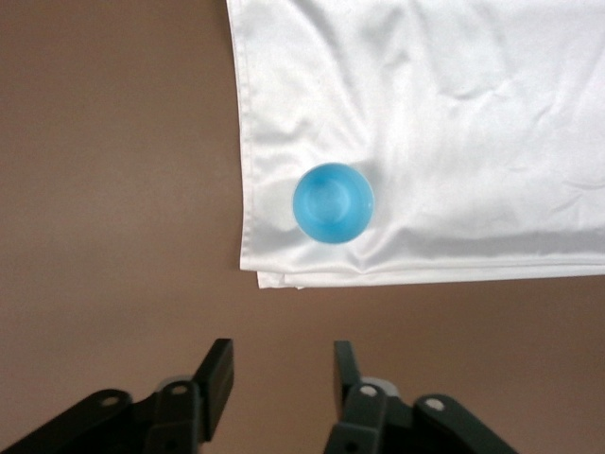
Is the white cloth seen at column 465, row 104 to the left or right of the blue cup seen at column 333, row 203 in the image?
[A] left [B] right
B

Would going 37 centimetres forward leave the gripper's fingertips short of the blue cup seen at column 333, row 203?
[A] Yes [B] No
B

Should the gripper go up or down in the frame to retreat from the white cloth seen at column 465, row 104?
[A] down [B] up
A

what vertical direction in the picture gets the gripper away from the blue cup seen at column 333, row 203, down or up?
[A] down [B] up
A

